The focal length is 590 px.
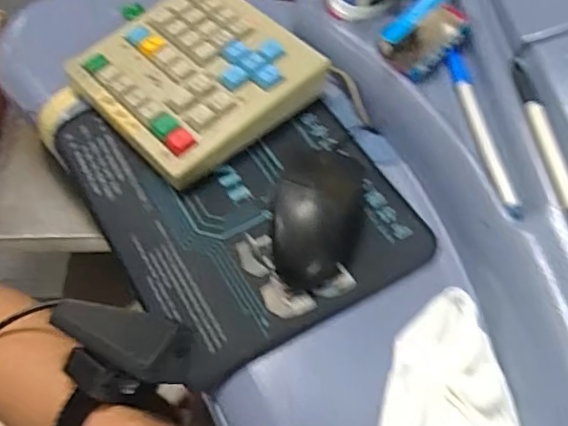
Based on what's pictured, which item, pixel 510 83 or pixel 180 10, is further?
pixel 180 10

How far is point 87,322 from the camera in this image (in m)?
0.277

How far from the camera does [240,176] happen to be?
45.1 centimetres

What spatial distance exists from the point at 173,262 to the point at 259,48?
187 millimetres

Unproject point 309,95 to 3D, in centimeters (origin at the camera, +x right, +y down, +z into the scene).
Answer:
(2.1, -9.4, 47.3)

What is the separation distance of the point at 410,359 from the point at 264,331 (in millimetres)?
93

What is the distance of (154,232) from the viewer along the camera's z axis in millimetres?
425

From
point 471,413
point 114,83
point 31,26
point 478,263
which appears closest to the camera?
point 471,413

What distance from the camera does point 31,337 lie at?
1.040ft

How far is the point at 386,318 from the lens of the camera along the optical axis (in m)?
0.392

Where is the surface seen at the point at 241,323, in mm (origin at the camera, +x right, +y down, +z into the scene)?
(-28, 73, 387)

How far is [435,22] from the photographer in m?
0.475

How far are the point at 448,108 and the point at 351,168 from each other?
8.3cm

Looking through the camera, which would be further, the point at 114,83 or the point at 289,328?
the point at 114,83

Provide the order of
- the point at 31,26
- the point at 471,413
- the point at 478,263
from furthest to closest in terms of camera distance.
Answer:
the point at 31,26 > the point at 478,263 > the point at 471,413

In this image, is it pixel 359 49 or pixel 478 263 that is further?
pixel 359 49

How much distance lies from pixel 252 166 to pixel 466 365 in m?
0.209

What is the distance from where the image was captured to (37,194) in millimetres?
573

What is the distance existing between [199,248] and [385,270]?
13.1 centimetres

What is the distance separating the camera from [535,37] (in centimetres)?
43.0

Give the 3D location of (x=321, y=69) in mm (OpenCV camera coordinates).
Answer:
(29, -112, 463)

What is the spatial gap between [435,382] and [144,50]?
33.8 centimetres

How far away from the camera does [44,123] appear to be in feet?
1.635
